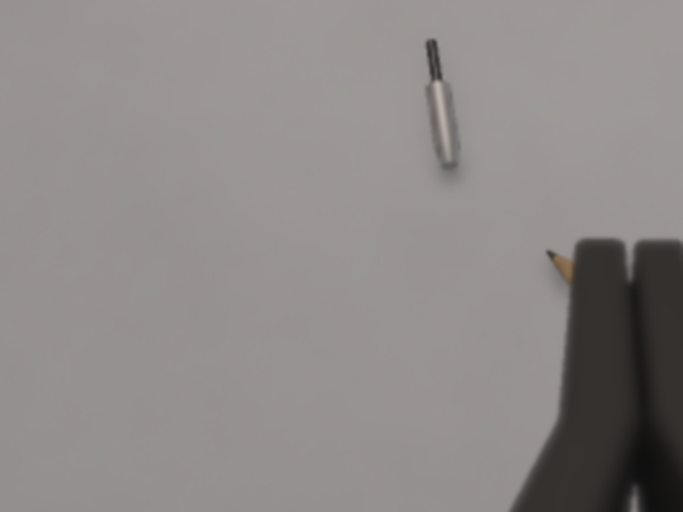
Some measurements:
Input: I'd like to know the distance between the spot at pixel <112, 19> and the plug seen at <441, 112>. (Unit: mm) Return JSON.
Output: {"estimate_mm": 128}
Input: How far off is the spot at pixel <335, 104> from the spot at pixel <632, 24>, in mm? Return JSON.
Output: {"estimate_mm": 104}
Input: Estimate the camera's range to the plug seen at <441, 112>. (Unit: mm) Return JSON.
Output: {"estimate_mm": 338}
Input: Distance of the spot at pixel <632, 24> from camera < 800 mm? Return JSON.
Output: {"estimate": true}
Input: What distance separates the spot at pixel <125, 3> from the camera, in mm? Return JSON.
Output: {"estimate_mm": 388}
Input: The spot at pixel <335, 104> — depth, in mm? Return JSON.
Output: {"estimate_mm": 357}
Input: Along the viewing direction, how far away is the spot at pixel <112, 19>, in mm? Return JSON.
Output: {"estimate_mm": 387}
